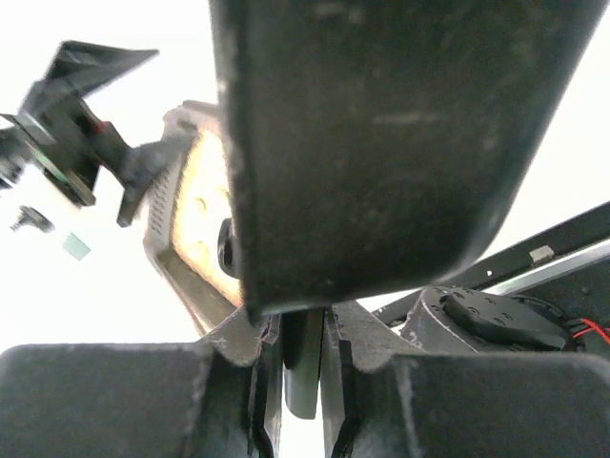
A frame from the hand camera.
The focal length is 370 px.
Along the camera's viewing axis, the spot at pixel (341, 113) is 0.042 m out.
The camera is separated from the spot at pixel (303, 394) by 0.110 m.
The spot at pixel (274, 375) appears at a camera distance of 0.081 m.
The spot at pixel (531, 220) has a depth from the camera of 0.280 m.
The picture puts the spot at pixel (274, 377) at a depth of 0.081 m.
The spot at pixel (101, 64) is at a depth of 0.300 m.
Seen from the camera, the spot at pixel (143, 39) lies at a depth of 0.716 m.
